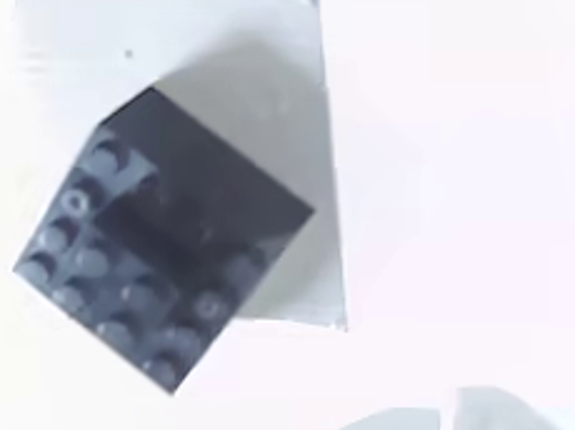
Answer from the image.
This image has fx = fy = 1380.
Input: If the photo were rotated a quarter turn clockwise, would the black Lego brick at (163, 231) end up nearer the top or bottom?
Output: top
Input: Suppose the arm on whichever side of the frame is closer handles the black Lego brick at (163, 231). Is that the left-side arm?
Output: yes
